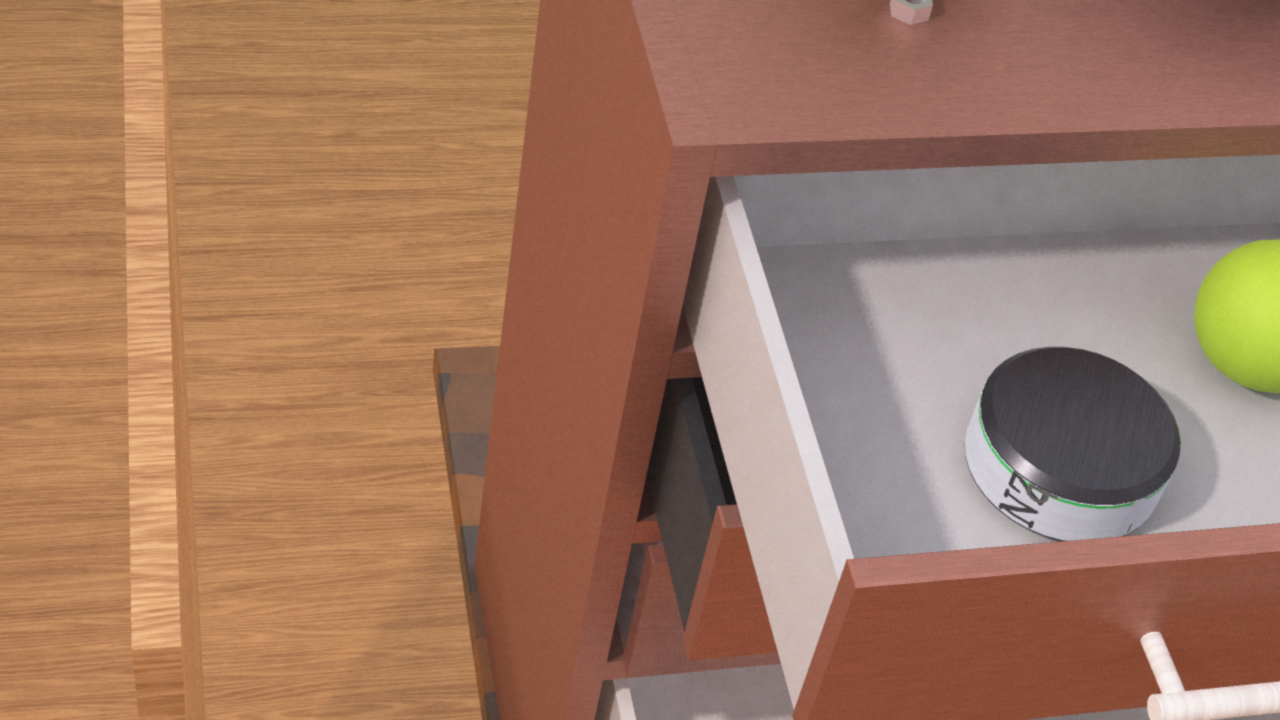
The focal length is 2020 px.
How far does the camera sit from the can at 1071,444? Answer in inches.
32.6

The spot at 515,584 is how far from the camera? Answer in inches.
48.9

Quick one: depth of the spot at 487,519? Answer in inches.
52.9

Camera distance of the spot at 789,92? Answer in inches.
32.2

